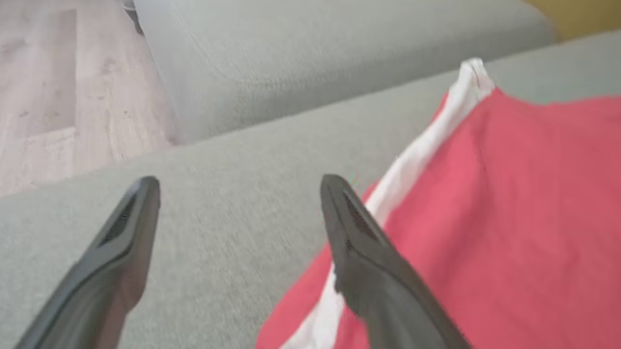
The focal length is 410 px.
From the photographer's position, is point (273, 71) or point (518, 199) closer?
point (518, 199)

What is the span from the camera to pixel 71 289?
6.6 cm

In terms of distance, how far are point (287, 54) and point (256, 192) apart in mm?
302

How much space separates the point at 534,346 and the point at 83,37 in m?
1.771

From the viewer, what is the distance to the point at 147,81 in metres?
1.198

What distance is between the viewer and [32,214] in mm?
261

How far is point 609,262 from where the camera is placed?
0.190 meters

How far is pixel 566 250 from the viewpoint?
0.197 metres

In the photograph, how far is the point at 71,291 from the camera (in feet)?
0.215

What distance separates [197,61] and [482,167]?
1.512 feet

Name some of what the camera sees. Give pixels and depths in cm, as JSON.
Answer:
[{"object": "garment", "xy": [537, 238], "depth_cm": 20.4}, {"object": "grey ottoman", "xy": [304, 6], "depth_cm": 61.6}]

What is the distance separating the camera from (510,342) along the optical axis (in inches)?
6.02

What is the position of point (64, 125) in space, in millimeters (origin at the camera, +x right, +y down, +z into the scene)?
(-667, -133, 1006)

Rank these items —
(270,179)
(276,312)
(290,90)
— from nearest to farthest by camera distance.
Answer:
(276,312)
(270,179)
(290,90)

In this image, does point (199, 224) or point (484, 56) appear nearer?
point (199, 224)

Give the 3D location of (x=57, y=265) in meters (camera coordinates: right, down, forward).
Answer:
(-0.149, 0.055, 0.221)

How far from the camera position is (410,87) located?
0.408 m

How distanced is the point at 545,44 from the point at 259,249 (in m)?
0.635
